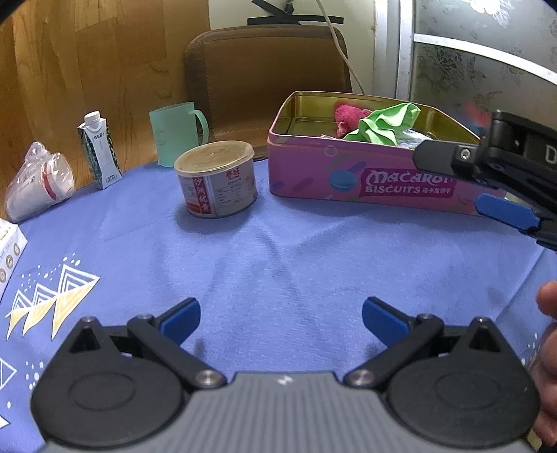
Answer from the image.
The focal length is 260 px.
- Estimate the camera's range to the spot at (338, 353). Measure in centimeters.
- Roughly 14.1cm
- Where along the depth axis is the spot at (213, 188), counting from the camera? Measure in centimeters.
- Roughly 22.8cm
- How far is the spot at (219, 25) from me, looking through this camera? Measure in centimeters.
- Roughly 35.6cm
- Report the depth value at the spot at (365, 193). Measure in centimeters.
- Roughly 25.5cm
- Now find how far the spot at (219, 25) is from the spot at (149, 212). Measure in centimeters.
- Roughly 38.5cm
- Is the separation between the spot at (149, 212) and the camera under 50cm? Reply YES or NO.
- YES
